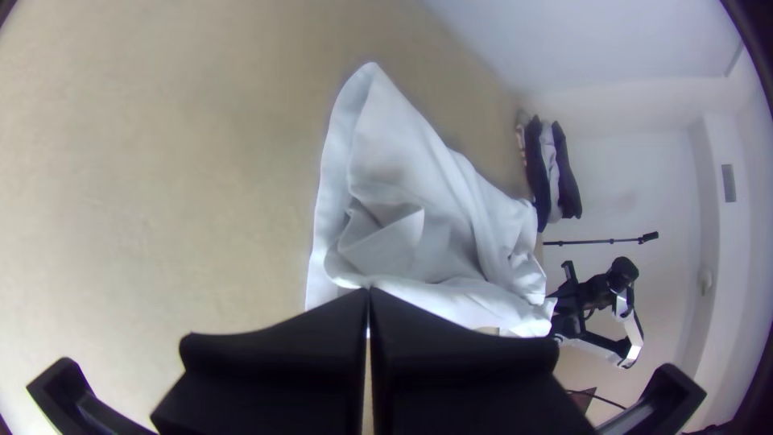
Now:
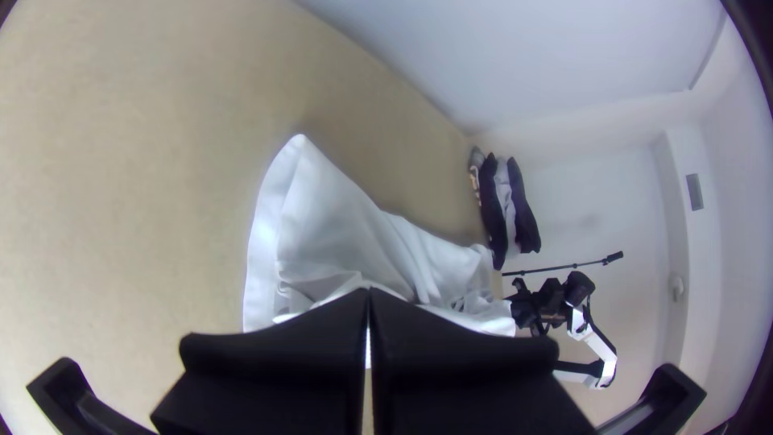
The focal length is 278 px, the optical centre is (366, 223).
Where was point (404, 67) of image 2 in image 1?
[452, 26]
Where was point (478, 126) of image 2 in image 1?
[523, 90]
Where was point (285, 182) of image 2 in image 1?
[357, 103]
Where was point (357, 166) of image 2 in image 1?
[418, 103]
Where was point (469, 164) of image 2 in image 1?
[516, 123]
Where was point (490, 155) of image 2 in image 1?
[535, 116]
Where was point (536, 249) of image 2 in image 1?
[577, 214]
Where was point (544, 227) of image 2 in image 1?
[585, 196]
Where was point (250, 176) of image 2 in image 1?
[324, 96]
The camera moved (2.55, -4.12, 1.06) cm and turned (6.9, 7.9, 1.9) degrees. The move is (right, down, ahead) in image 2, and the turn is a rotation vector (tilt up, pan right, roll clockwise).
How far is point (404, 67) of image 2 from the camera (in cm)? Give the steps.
Same point in image 1: (452, 26)
Lens distortion: too large to triangulate
Depth by eye: about 66.3 cm
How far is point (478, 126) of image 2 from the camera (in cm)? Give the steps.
Same point in image 1: (523, 90)
Lens distortion: too large to triangulate
Depth by eye: about 110.2 cm
